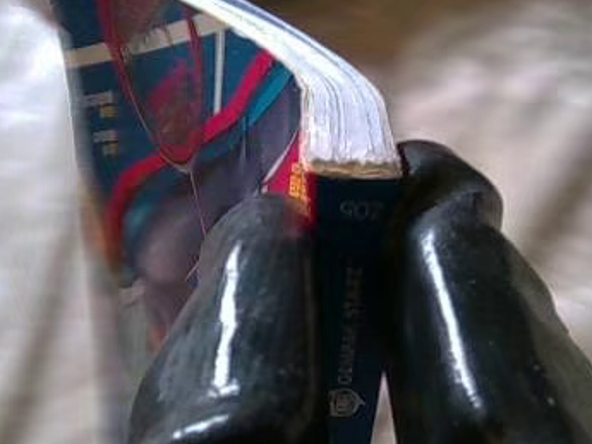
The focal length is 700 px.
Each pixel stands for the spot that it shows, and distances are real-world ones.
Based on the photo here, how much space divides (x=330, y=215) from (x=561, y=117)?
31.7 centimetres

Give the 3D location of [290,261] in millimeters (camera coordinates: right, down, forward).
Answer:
(-1, 4, 65)

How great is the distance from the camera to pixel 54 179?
62.8cm

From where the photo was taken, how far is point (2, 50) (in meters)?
0.923

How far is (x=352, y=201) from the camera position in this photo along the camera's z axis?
0.075m

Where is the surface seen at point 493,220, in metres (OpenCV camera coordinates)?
(0.021, 0.000, 0.072)

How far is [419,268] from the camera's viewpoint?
0.216 ft

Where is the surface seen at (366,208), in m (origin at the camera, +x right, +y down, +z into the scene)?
(0.007, -0.001, 0.075)

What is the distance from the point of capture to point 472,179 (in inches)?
3.04

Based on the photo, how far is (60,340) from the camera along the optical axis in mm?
473

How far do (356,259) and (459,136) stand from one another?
0.328 meters

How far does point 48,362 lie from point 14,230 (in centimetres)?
18.5

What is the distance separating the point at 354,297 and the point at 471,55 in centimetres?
38.2

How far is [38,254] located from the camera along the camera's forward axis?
559mm

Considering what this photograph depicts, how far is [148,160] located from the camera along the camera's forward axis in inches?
7.00

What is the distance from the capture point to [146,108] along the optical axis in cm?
16.9
